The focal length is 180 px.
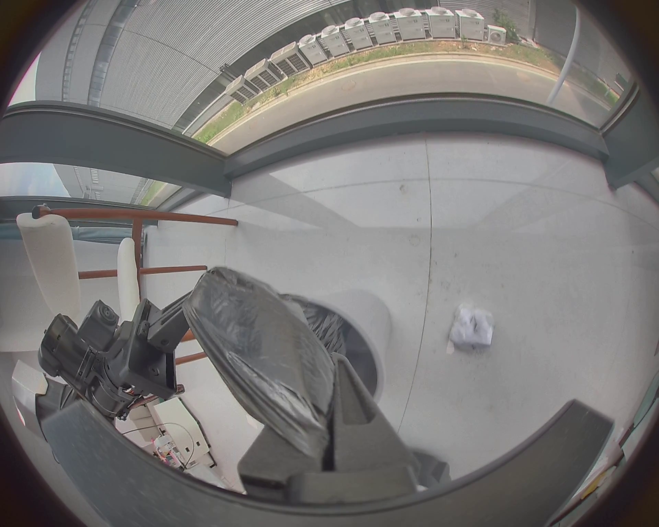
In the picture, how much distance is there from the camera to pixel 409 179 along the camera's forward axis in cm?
40.3

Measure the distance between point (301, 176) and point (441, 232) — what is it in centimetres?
44.6

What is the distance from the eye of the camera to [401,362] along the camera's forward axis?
1.370 ft

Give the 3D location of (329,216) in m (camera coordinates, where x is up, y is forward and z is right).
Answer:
(0.138, 0.504, 0.002)

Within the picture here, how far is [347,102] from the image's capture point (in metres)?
0.39

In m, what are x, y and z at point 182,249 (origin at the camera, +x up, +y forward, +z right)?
(0.100, 1.005, -1.001)

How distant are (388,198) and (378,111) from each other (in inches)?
9.62

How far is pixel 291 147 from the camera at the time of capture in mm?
505

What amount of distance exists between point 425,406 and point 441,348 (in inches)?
7.55

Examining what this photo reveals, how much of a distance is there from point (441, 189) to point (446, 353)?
0.41 m

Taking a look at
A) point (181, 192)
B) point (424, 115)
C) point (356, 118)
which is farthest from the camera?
point (181, 192)

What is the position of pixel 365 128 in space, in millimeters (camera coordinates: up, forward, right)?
(360, 401, 97)

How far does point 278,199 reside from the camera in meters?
0.59

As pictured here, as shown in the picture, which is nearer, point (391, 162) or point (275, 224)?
point (391, 162)

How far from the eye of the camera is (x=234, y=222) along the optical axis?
68.3 centimetres

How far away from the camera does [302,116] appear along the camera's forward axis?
1.461 ft

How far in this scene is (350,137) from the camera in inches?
17.43

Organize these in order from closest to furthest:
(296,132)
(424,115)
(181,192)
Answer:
(424,115)
(296,132)
(181,192)

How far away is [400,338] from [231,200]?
2.752 feet

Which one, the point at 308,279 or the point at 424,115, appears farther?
the point at 308,279

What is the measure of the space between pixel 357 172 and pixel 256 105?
0.37 meters

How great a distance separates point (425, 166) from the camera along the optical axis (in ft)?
1.25
